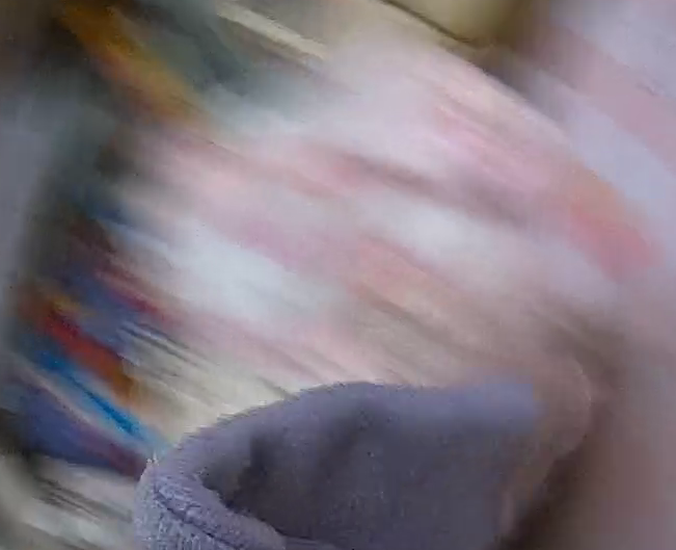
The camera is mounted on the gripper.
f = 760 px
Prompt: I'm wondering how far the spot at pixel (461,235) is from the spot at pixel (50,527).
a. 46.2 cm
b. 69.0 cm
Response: a

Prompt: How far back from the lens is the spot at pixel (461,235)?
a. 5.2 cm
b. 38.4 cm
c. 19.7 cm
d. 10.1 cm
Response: b

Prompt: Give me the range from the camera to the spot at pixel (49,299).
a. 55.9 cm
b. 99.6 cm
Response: a

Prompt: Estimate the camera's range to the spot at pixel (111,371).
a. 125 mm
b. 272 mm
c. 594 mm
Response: c

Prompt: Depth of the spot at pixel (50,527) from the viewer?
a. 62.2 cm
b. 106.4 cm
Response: a

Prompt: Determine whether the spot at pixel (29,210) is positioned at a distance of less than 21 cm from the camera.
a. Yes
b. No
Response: b

